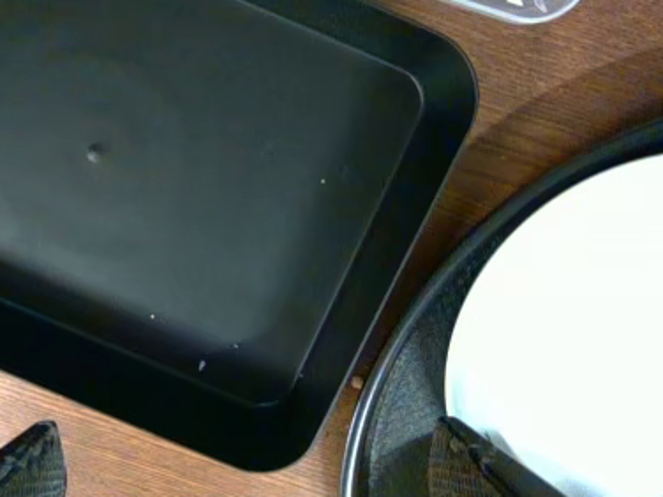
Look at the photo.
Is the flat black tray near [92, 159] more than 50 cm from where the picture was taken? Return a boolean.
false
Straight-line distance, the flat black tray near [92, 159] to the spot at pixel [152, 13]?
6.8 cm
Which is further into the scene, the spot at pixel [152, 13] or the spot at pixel [554, 446]?
the spot at pixel [554, 446]
the depth at the spot at pixel [283, 175]?
25.2 cm
Range to the spot at pixel [378, 173]?
25.5 cm
Work out how far the spot at pixel [145, 219] is from the camera's viewpoint.
25.1 cm
Find the real distance, not the image one, between the spot at pixel [554, 446] and the spot at pixel [164, 415].
18.3 cm
